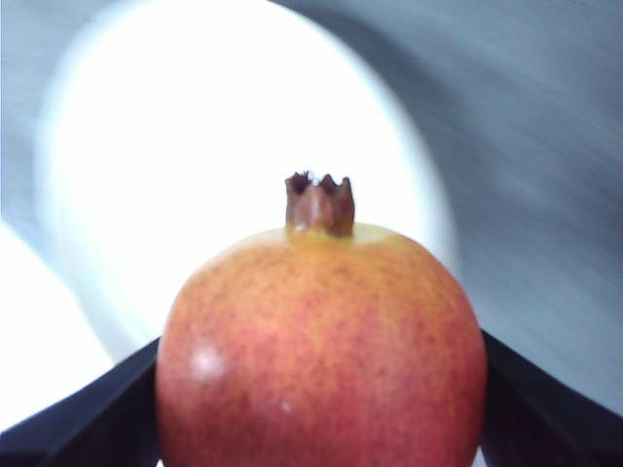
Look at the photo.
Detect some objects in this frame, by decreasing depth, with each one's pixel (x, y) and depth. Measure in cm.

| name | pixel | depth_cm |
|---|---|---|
| white object | [50, 351] | 30.0 |
| white object | [172, 131] | 21.6 |

